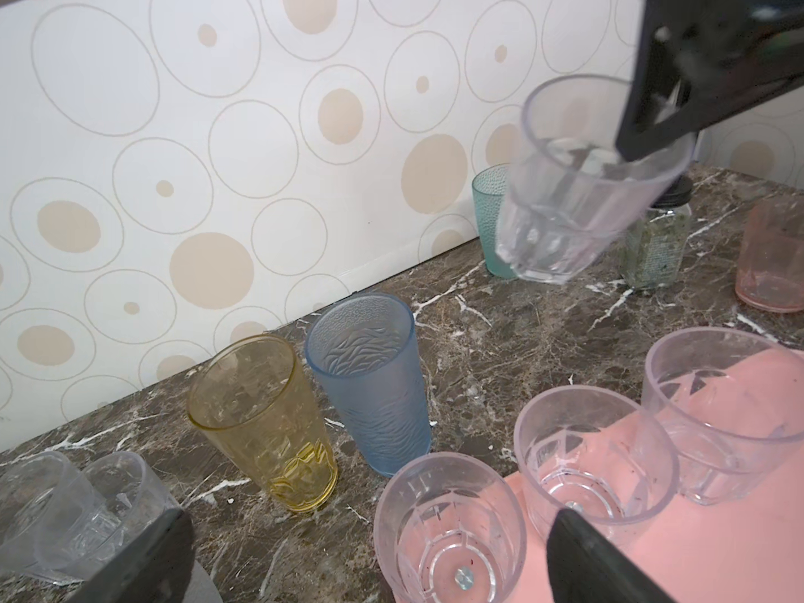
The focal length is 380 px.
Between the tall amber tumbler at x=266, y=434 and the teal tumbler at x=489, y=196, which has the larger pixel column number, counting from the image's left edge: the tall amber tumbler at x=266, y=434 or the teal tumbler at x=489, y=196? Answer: The teal tumbler.
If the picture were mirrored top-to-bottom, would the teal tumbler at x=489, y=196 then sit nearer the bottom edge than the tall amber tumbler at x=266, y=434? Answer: Yes.
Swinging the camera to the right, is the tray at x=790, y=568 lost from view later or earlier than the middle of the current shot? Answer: Later.
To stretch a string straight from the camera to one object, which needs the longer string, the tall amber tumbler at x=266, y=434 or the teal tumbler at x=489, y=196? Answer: The teal tumbler.
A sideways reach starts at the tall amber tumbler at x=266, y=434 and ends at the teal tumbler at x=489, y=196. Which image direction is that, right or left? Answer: Right.
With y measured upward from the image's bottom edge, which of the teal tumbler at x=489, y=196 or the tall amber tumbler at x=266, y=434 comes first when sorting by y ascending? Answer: The tall amber tumbler.
